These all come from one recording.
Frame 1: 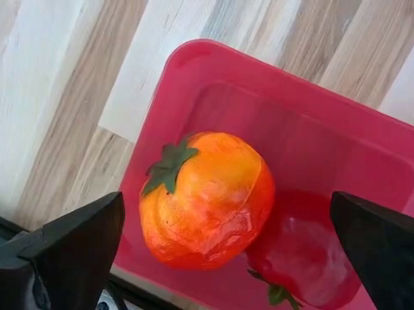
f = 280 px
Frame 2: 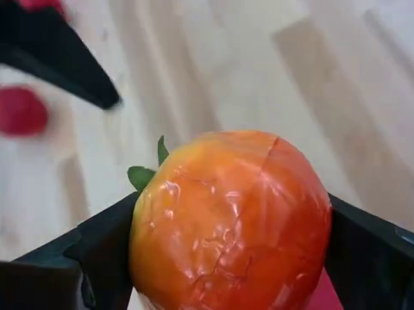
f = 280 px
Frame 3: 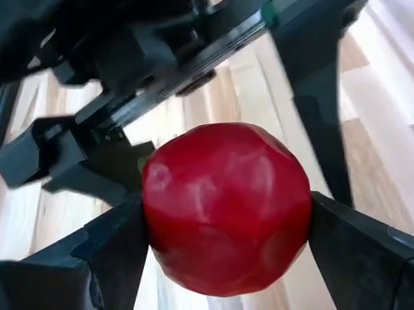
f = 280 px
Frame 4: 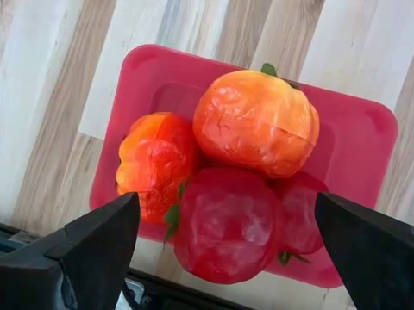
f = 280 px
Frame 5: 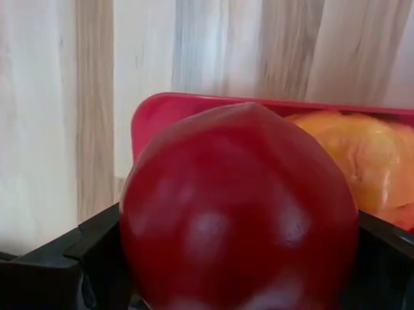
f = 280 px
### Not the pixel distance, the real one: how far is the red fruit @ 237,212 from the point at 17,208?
271 millimetres.

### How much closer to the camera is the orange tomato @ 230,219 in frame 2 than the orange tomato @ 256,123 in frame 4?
85 millimetres.

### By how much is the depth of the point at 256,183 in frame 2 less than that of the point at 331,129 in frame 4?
178 millimetres.

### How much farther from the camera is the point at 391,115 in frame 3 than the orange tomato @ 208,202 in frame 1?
204 millimetres.

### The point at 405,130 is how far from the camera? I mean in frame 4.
250 millimetres.

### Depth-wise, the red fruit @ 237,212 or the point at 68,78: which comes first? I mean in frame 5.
The red fruit @ 237,212.

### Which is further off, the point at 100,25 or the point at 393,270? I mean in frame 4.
The point at 100,25.

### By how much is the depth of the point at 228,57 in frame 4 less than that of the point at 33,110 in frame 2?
81 millimetres.

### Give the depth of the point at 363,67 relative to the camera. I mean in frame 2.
279 millimetres.

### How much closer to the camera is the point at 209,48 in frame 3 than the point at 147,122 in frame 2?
212 millimetres.

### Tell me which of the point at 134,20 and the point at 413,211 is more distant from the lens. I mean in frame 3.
The point at 413,211.

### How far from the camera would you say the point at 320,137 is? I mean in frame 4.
252 millimetres.

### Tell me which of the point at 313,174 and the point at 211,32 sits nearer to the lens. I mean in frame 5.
The point at 313,174.

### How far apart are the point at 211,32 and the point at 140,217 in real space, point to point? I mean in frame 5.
145 millimetres.

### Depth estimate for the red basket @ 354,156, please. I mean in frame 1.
198 millimetres.

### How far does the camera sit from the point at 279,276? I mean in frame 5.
62 millimetres.

